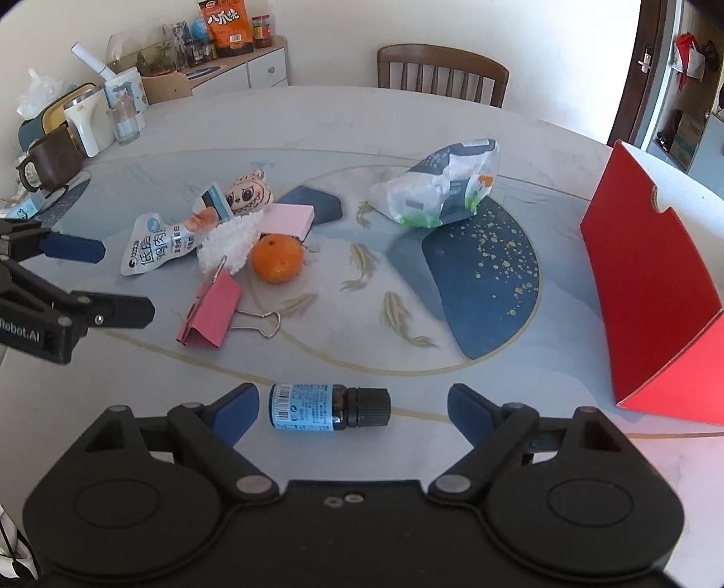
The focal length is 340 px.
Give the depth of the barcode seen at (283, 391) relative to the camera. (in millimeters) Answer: approximately 166 mm
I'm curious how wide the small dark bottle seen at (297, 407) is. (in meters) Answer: approximately 0.024 m
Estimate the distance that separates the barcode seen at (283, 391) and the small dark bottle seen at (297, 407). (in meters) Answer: approximately 0.012 m
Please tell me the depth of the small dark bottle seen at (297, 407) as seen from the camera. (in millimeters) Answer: approximately 161 mm
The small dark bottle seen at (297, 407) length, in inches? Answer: approximately 2.4 in
